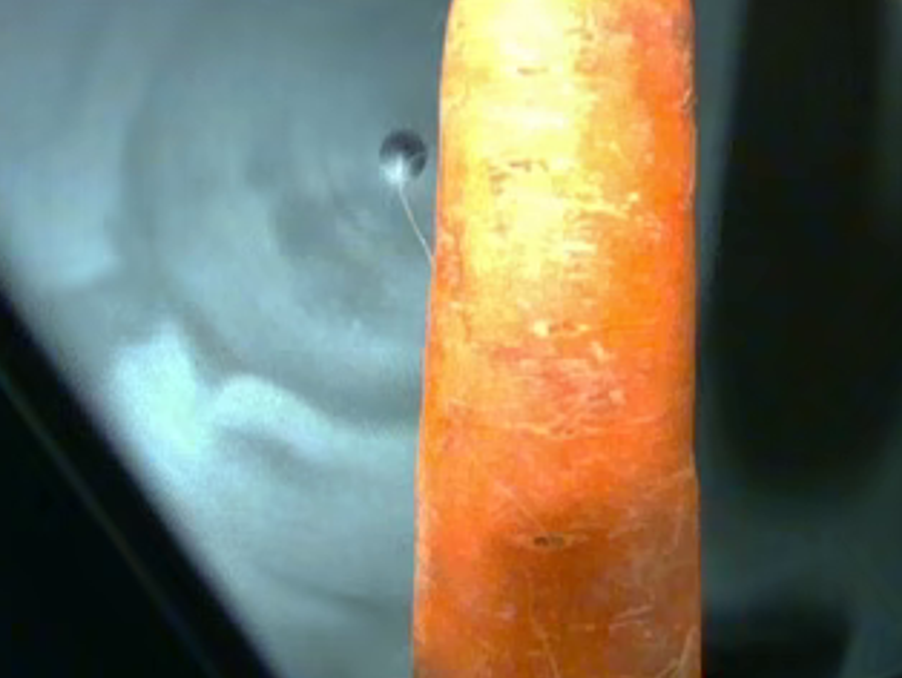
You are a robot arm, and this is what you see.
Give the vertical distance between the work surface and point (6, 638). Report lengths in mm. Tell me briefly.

Its height is 29 millimetres.

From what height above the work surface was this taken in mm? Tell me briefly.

The camera is at 156 millimetres.

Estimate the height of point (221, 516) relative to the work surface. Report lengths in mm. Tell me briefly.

Its height is 0 millimetres.

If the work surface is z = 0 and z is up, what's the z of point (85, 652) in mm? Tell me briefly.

It's 19 millimetres up.

